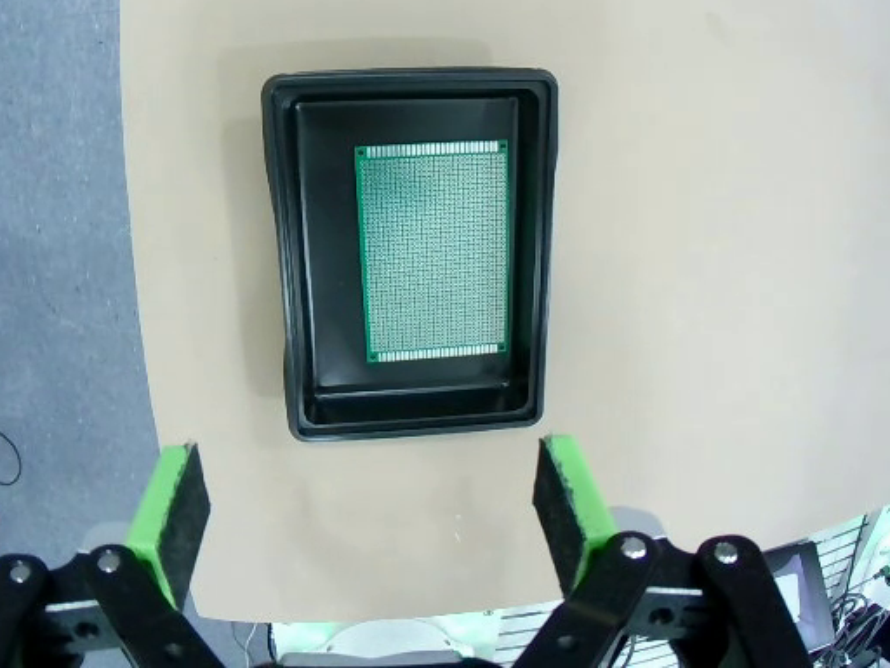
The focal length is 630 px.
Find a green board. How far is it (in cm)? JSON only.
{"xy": [433, 199], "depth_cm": 32.1}
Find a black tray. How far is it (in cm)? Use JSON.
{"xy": [322, 115], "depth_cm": 30.5}
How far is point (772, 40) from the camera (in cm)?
31.0
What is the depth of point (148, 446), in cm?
133.1
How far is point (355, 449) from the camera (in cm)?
36.4
